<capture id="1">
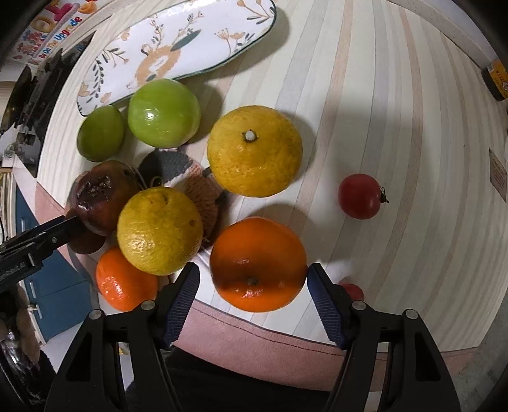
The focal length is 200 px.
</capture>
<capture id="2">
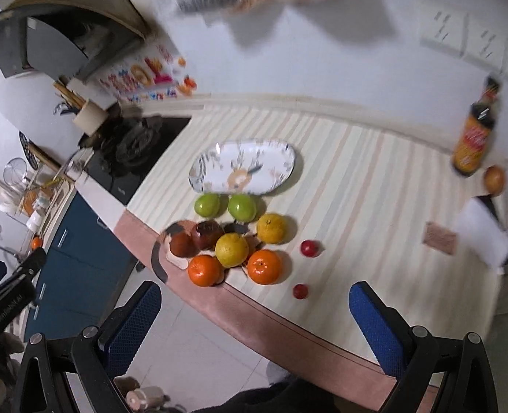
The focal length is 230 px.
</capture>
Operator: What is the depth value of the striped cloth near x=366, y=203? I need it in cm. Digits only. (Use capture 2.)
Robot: 43.1
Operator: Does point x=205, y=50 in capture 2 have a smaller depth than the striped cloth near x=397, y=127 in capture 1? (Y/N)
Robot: N
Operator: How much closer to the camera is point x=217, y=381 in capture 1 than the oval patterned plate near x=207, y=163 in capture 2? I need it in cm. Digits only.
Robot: 47.1
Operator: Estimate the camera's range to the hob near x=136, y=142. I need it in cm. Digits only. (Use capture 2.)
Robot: 84.3
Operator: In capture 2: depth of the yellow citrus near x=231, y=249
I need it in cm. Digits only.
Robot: 43.1
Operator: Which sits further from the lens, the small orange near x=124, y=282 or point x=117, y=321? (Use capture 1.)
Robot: small orange near x=124, y=282
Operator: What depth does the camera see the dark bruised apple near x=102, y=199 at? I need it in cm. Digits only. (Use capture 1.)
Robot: 11.6
